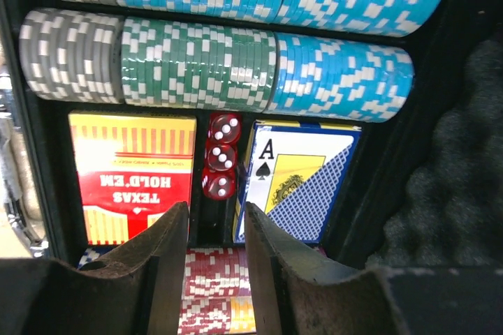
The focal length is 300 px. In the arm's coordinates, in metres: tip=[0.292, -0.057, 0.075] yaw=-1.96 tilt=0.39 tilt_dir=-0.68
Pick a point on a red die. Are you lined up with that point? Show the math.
Red die: at (217, 181)
Where the gripper would land: (206, 186)
Error right in the image ≈ 0.006 m
Error up in the image ≈ 0.004 m
Image right, in the arm's axes = (cos(yaw), sin(yaw)) = (cos(-1.96), sin(-1.96)) = (-0.379, -0.925)
Image up, in the arm's axes = (-sin(yaw), cos(yaw)) = (0.925, -0.379)
Move = error right × image right + error up × image up = 0.006 × (-0.379, -0.925) + 0.004 × (0.925, -0.379) = (0.001, -0.007) m
Goal = tip + move = (0.292, -0.057) + (0.001, -0.007) = (0.293, -0.064) m
Distance to move = √(0.001² + (-0.007)²) = 0.007 m
Lined up (within 0.02 m)? 0.007 < 0.02, so yes
